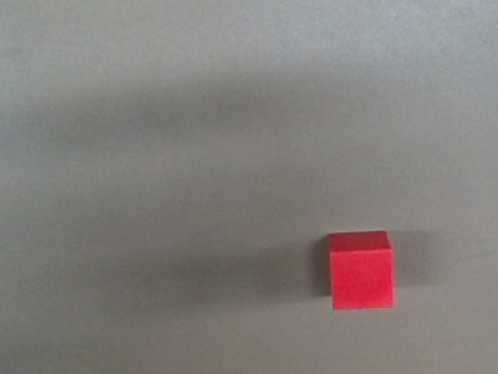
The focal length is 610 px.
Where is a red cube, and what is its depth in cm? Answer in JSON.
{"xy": [362, 275], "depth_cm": 34.2}
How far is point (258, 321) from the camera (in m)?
0.386
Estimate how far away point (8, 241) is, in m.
0.369
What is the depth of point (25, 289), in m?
0.378
